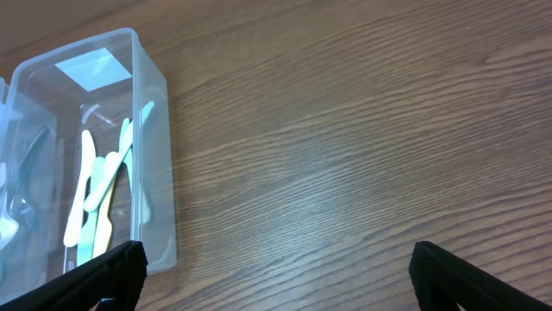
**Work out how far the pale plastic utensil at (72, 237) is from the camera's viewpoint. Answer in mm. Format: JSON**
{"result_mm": 373}

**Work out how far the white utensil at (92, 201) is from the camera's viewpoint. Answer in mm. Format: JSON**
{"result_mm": 383}

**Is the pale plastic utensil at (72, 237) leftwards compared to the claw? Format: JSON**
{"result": true}

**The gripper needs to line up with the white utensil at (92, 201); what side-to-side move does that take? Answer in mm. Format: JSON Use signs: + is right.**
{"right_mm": -251}

